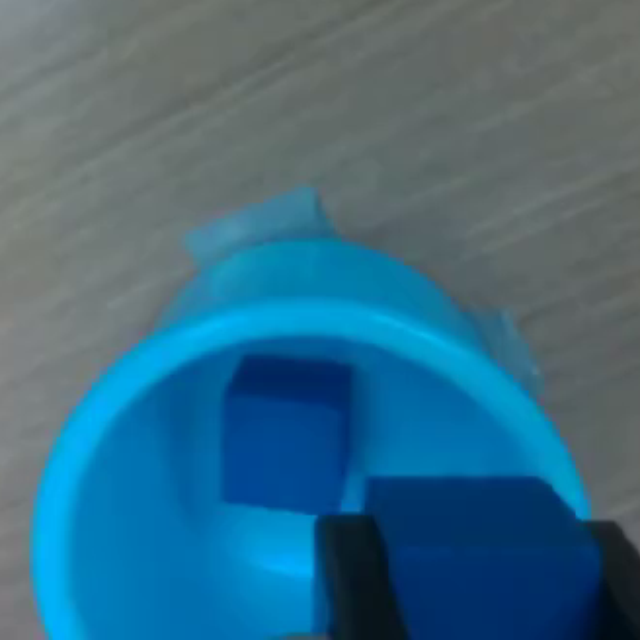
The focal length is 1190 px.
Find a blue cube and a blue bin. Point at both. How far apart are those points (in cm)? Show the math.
Blue cube: at (285, 406), depth ~ 24.9 cm
Blue bin: at (143, 557), depth ~ 25.5 cm
Difference in the image plane ~ 4.5 cm
Depth difference = 25.5 - 24.9 = 0.6 cm
Distance = sqrt(difference in the image plane**2 + depth difference**2) = sqrt(4.5**2 + 0.6**2) = 4.5 cm
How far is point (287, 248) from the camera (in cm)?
26.2
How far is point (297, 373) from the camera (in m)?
0.267
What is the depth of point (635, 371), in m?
0.277
